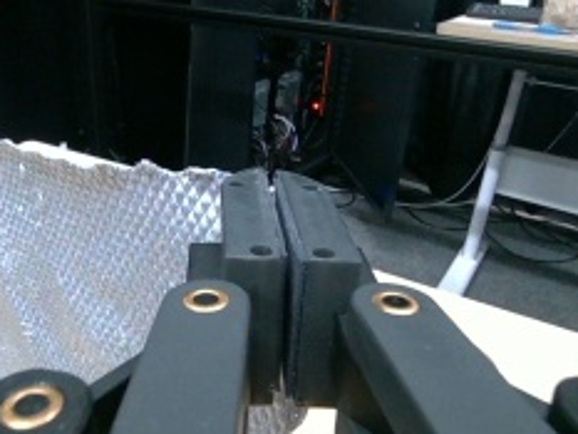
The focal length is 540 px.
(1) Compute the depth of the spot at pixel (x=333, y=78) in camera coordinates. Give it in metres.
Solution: 2.011m
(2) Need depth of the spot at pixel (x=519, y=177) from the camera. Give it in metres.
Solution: 1.586m
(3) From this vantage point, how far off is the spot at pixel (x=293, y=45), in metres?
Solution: 1.922m
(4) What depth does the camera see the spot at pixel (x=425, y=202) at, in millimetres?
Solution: 2043mm
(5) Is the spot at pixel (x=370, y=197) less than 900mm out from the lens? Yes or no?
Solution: no
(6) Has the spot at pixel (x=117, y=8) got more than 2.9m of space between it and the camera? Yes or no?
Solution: no
